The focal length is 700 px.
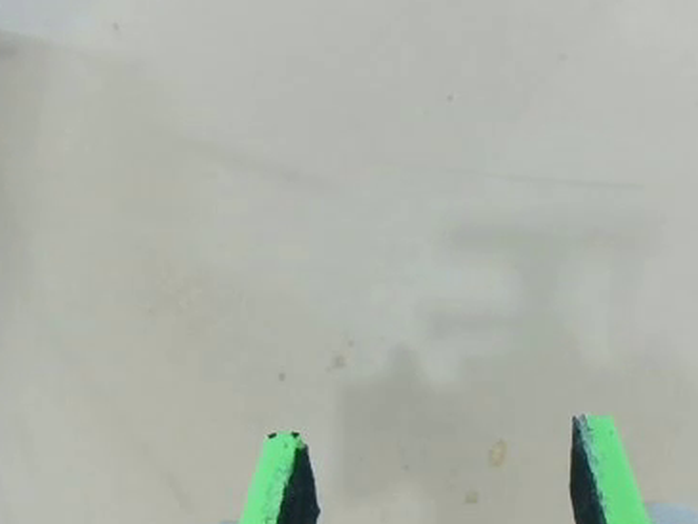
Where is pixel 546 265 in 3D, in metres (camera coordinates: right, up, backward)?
(0.079, -0.001, -0.271)

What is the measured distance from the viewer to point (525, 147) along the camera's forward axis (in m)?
0.274

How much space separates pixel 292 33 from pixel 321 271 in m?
0.103

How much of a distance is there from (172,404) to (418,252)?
0.395 feet

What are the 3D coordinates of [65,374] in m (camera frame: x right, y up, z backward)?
(-0.126, -0.047, -0.288)

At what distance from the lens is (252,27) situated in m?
0.289

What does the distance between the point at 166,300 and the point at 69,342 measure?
0.172ft

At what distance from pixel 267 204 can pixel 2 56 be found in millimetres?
161

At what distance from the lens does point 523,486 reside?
10.54 inches

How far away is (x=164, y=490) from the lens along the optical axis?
28.0 centimetres

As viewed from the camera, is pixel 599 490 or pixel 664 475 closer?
pixel 599 490

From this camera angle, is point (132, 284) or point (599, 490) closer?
point (599, 490)

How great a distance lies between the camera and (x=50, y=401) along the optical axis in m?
0.286

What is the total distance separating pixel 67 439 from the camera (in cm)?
28.4

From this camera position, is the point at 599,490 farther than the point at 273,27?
No

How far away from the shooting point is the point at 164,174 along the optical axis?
28.7 cm

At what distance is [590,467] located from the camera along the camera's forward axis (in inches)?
4.62

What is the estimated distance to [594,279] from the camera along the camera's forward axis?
267 millimetres

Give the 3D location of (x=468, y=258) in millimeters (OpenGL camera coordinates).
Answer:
(47, 2, -275)

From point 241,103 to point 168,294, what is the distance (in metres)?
0.084
